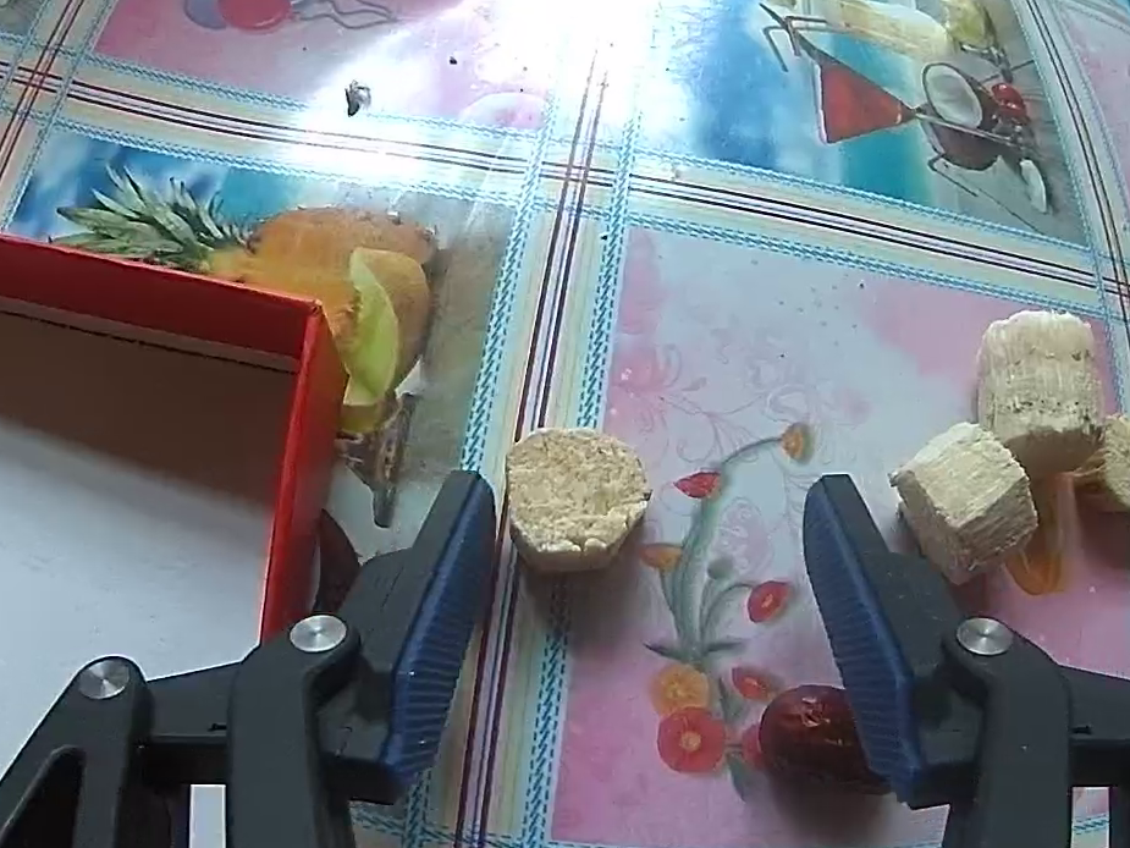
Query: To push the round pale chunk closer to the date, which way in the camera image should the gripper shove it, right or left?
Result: right
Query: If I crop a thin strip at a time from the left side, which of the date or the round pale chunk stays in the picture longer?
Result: the date
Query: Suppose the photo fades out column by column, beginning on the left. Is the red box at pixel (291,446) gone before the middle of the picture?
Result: yes
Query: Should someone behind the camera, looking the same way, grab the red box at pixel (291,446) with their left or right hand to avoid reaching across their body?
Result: left
